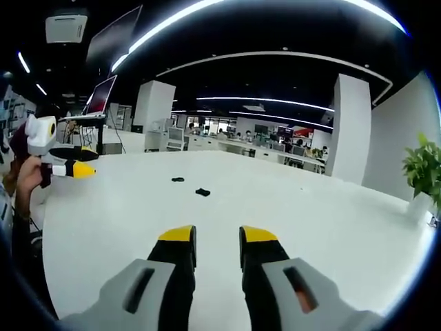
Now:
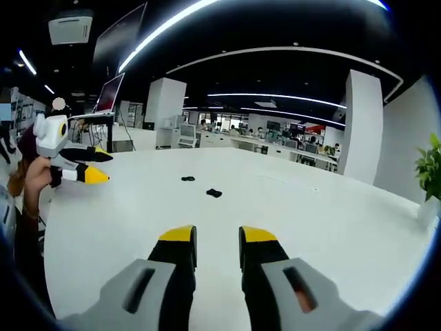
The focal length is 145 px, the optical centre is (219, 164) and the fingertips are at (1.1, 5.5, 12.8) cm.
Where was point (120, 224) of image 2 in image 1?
[114, 223]
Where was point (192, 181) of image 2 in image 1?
[182, 182]
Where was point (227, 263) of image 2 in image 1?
[226, 262]
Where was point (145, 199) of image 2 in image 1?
[136, 199]
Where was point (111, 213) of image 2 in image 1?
[104, 212]
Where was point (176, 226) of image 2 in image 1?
[176, 226]
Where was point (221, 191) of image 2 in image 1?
[209, 190]
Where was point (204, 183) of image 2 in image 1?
[193, 183]
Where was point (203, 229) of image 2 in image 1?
[201, 228]
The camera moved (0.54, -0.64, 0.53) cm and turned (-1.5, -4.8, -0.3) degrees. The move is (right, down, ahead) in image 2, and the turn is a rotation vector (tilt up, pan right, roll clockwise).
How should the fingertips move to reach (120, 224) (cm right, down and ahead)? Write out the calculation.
Match in image 1: (114, 223)
Lens distortion: too large to triangulate
Depth by eye ≈ 16.4 cm
Right of the camera ≈ -14.7 cm
Down from the camera ≈ 9.0 cm
From the fingertips = (right, down, depth) - fingertips = (-14.7, 9.0, 16.4) - (1.1, 5.5, 12.8) = (-15.8, 3.5, 3.6) cm
Would closing now pinch that exact spot? no
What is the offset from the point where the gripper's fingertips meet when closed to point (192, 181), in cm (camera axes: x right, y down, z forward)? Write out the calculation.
Match in image 1: (182, 182)
Lens distortion: small
With the camera's turn undone = (182, 182) rotated by (1.5, 4.8, 0.3) degrees = (195, 178)
Disparity in x = 195 - 192 = 3 px, too small to triangulate
Depth by eye ≈ 36.6 cm
Right of the camera ≈ -7.0 cm
Down from the camera ≈ 4.5 cm
From the fingertips = (right, down, depth) - fingertips = (-7.0, 4.5, 36.6) - (1.1, 5.5, 12.8) = (-8.1, -1.0, 23.8) cm
Would closing now pinch that exact spot? no
